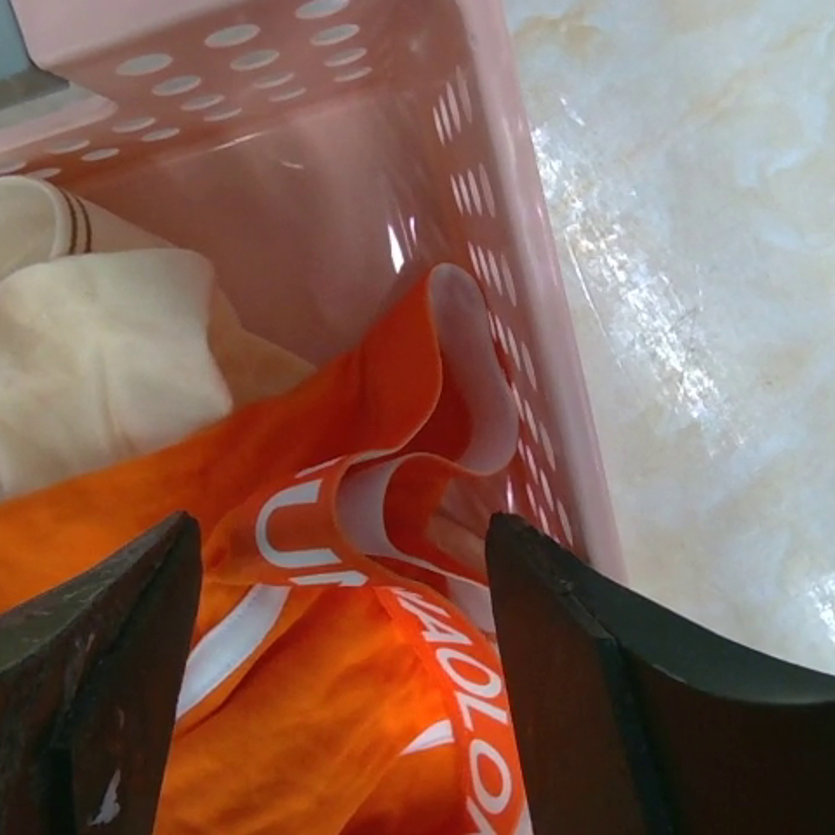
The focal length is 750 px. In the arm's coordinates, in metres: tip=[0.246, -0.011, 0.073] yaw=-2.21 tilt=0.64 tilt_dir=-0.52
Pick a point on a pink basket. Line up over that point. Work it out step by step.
Pink basket: pixel (298, 131)
Going straight down, the gripper lands at: (347, 526)
Error right in the picture ≈ -0.018 m
Error up in the picture ≈ 0.081 m
Picture right, in the arm's axes = (cos(yaw), sin(yaw)) = (cos(-2.21), sin(-2.21)) = (-0.597, -0.803)
Picture up, in the arm's axes = (-sin(yaw), cos(yaw)) = (0.803, -0.597)
Move = error right × picture right + error up × picture up = -0.018 × (-0.597, -0.803) + 0.081 × (0.803, -0.597) = (0.076, -0.034) m
Goal = tip + move = (0.246, -0.011) + (0.076, -0.034) = (0.322, -0.045) m
Distance to move = √(0.076² + (-0.034)²) = 0.083 m
Lined up to begin with (within 0.02 m)? 0.083 ≥ 0.02, so no
